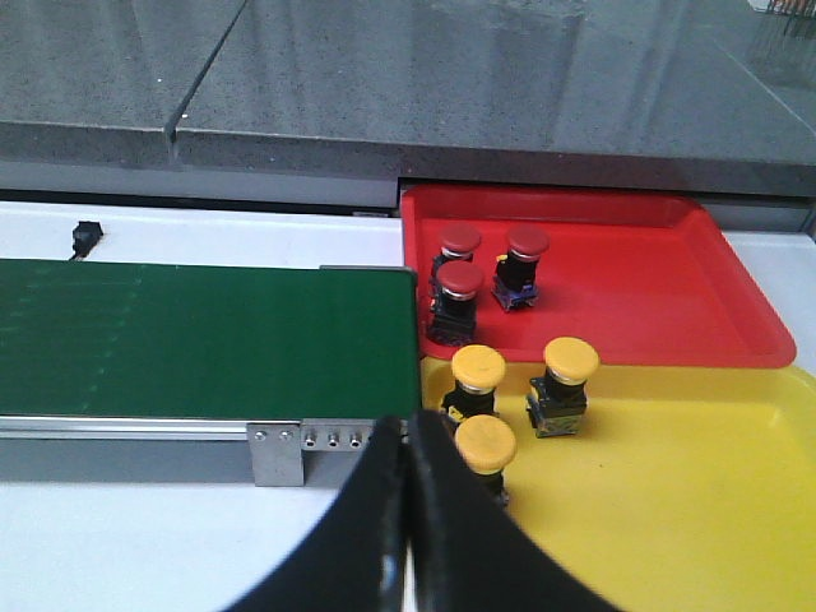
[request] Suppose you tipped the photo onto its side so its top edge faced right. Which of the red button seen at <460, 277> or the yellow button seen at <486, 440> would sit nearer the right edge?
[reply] the red button
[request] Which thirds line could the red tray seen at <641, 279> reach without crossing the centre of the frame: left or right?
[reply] right
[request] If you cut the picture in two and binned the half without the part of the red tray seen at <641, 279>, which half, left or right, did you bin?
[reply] left
